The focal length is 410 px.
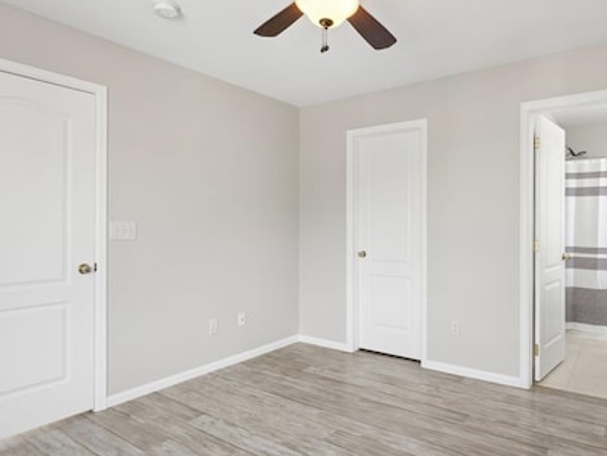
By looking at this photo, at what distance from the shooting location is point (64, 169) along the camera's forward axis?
2.88 m

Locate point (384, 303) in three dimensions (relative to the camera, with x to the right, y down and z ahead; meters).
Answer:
(0.81, 0.73, 3.93)

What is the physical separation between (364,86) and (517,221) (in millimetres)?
1826

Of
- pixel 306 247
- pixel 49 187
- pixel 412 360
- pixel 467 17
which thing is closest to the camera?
pixel 467 17

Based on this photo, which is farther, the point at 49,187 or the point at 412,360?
the point at 412,360

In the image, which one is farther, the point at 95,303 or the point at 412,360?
the point at 412,360

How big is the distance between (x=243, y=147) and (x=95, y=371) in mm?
2126

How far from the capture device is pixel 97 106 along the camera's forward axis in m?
3.01

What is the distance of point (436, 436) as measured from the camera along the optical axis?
240 cm

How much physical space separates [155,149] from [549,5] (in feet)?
9.37

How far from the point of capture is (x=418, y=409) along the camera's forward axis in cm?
278

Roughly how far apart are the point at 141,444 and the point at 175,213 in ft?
5.36

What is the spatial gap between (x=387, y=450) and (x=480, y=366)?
1.34m

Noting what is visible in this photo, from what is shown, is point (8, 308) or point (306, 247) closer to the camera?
point (8, 308)

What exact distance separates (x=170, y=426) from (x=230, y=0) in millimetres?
2610

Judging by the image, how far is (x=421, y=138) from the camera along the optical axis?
3.56 metres

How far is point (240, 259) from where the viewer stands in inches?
156

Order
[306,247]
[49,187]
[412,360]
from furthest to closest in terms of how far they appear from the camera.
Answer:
[306,247] → [412,360] → [49,187]

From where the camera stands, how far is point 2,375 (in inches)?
106

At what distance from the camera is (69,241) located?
2914 millimetres

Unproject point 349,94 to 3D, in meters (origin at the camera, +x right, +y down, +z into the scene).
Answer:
(0.48, -1.32, 3.98)

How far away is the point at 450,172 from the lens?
11.0ft

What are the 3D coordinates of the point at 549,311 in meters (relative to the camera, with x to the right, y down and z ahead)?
(2.06, 0.70, 3.17)
